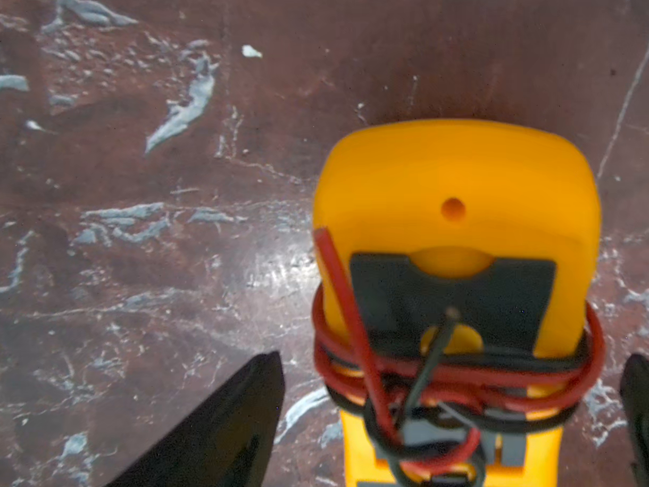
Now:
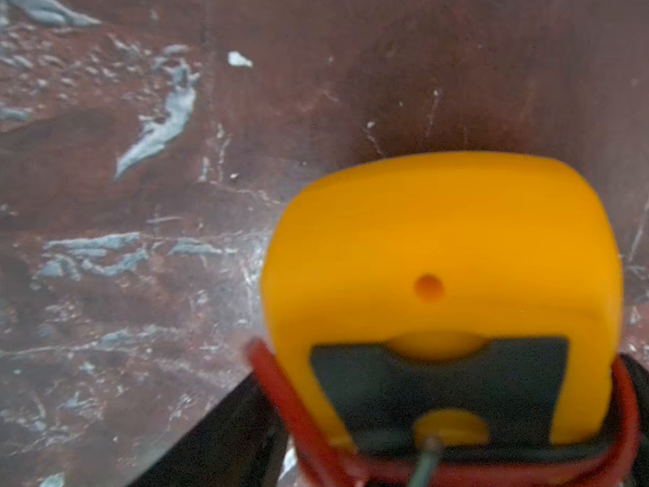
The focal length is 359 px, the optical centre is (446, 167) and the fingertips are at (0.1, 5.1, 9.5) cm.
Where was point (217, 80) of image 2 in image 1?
[233, 69]
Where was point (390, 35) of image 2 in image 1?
[376, 30]
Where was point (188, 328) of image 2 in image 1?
[203, 290]
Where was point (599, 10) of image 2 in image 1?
[547, 6]
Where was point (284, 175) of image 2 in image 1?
[288, 150]
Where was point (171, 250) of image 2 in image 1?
[190, 218]
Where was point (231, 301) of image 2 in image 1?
[240, 265]
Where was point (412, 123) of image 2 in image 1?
[395, 104]
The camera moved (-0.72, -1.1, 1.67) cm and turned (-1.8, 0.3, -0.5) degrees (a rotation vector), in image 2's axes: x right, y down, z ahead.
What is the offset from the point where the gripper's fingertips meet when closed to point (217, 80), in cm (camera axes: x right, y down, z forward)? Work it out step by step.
Match in image 1: (233, 69)
Lens distortion: small
Corrected for the turn = (233, 69) rotated by (1.8, -0.3, 0.5) degrees = (229, 55)
Parallax in y = 55 − 80 = -25 px
Pixels from centre = 55 − 167 = -112 px
Depth = (focal length × move down − pixels from centre × move ahead) ÷ parallax = (359 × (-1.1) − (-112) × 1.67) ÷ (-25) = (-394.9 − (-187.04)) ÷ (-25) = -207.86 ÷ (-25) = 8.3 cm
Right of the camera = (x − centre x) × depth ÷ focal length = (217 − 446) × 8.3 ÷ 359 = -5.3 cm
Down from the camera = (y − centre y) × depth ÷ focal length = (80 − 167) × 8.3 ÷ 359 = -2.0 cm
Offset = (right, down, depth) − fingertips = (-5.3, -2.0, 8.3) − (0.1, 5.1, 9.5) = (-5.4, -7.1, -1.2) cm
Would the fingertips close on that exact spot? no
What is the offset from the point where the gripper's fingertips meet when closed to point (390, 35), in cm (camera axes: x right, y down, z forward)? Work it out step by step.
Match in image 1: (376, 30)
Lens distortion: small, but non-square pixels can throw off triangulation
Estimated depth ≈ 8.6 cm
Right of the camera ≈ -1.3 cm
Down from the camera ≈ -2.9 cm
Offset = (right, down, depth) − fingertips = (-1.3, -2.9, 8.6) − (0.1, 5.1, 9.5) = (-1.4, -8.0, -0.9) cm
Would the fingertips close on that exact spot? no
